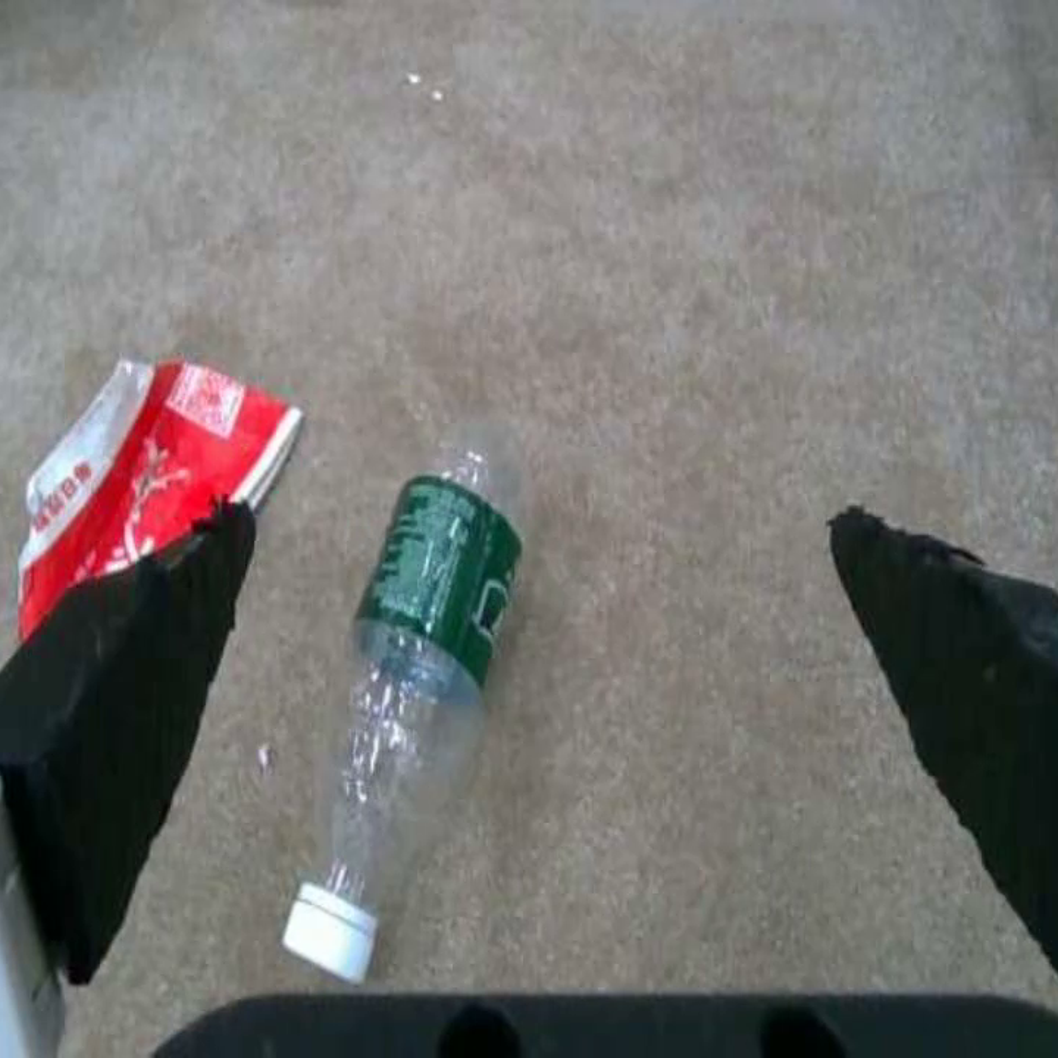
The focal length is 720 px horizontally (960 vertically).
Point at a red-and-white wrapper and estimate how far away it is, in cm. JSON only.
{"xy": [172, 438], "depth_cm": 38.7}
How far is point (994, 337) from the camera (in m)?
0.396
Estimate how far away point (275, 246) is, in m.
0.482
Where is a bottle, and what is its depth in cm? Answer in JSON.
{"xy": [437, 597], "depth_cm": 28.6}
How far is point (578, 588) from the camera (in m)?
0.349
